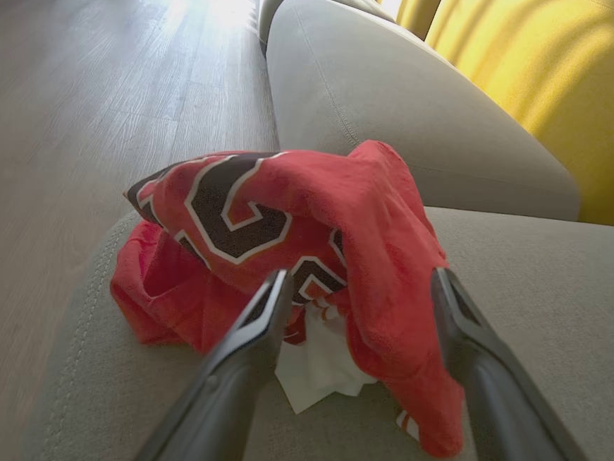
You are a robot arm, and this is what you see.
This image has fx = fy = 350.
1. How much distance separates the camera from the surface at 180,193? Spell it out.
Six inches
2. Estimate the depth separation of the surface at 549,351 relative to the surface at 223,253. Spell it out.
Five inches
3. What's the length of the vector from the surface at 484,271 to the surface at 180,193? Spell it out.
Twelve inches
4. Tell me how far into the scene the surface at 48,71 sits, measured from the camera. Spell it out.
Forty-four inches
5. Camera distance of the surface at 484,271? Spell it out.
Thirteen inches
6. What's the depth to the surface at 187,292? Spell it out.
Seven inches
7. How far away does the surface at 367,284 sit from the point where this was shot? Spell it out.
Five inches
